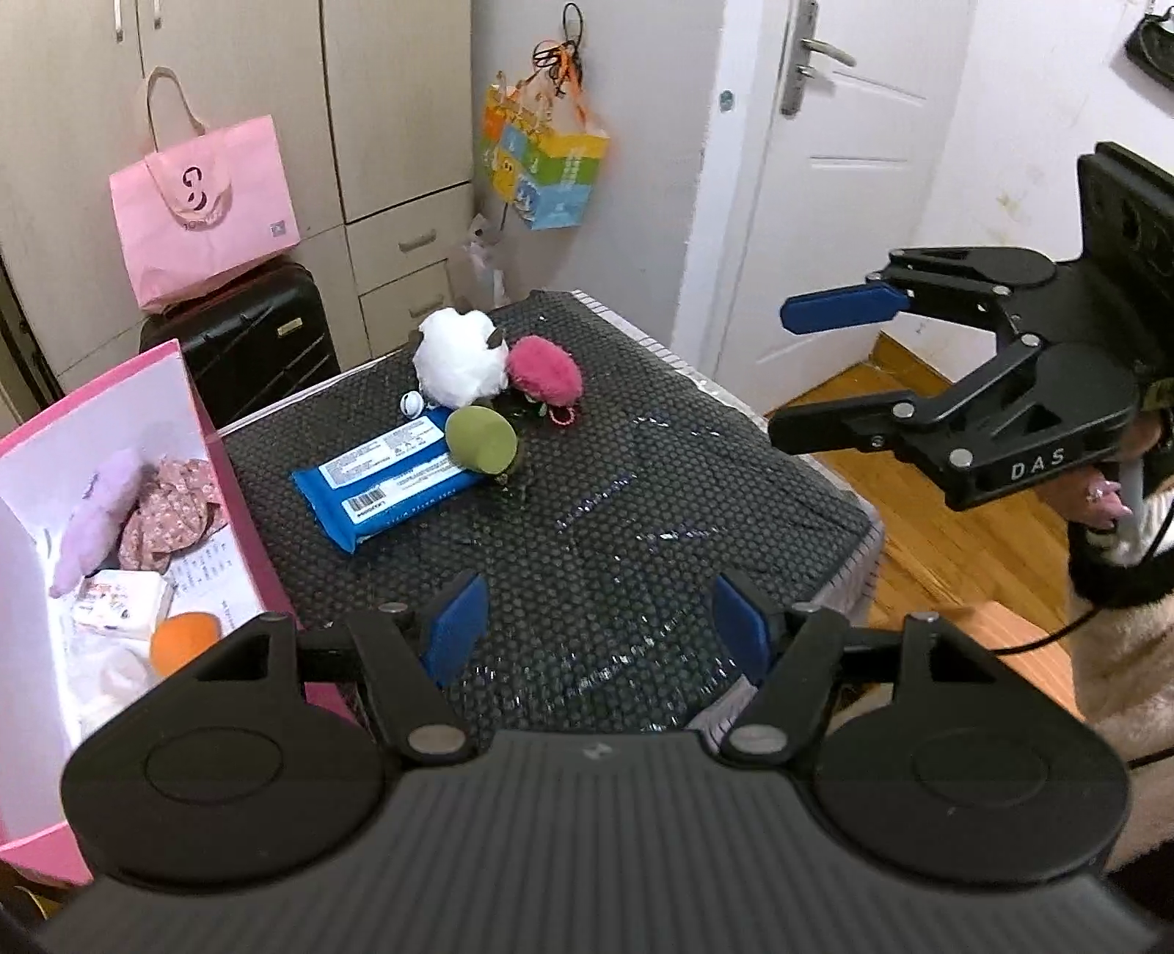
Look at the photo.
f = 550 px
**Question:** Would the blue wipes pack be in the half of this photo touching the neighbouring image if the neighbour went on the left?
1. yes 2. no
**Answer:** 1

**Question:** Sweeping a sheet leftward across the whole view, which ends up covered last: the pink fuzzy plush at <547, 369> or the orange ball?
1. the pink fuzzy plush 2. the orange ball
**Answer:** 2

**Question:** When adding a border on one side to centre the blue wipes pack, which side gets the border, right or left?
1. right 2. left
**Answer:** 2

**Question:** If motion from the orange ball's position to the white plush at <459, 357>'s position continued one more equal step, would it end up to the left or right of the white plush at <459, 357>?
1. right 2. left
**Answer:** 1

